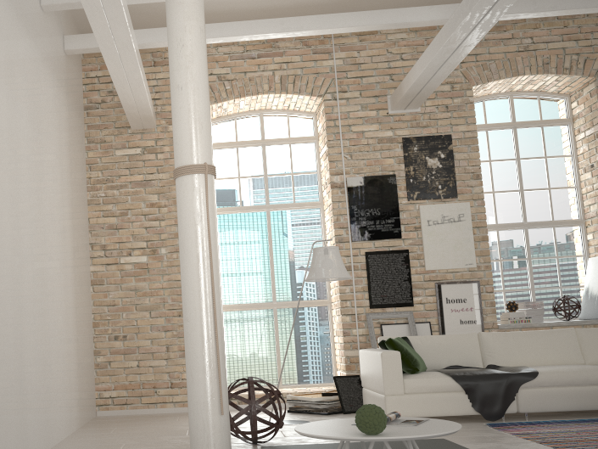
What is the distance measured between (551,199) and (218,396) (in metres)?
7.24

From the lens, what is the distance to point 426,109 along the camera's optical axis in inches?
382

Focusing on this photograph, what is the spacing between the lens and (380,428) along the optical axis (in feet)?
13.3

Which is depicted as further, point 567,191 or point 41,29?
point 567,191

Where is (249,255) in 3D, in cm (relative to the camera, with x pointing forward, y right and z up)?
(992, -64, -40)

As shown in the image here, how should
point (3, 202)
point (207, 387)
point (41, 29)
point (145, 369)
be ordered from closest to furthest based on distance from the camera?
point (207, 387), point (3, 202), point (41, 29), point (145, 369)

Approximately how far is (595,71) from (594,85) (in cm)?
16

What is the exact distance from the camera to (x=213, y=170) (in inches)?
178

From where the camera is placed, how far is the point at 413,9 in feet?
28.0

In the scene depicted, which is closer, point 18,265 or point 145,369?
point 18,265

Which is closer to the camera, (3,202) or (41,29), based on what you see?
(3,202)

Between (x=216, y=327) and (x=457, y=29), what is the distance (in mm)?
4115

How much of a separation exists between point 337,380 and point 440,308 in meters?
1.75

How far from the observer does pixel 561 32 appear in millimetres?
10026

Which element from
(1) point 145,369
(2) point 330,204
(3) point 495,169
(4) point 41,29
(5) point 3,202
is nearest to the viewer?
(5) point 3,202

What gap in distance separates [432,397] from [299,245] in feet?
11.1

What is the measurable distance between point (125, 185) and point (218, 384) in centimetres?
532

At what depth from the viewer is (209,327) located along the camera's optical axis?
4.35 meters

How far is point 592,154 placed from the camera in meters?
10.1

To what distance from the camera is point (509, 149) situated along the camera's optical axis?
10.5 m

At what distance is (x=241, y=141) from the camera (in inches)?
398

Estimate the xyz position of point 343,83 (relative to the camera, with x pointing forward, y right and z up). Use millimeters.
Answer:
(9652, 518, 1733)

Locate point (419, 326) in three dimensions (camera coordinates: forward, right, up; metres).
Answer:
(9.29, 1.38, -1.20)
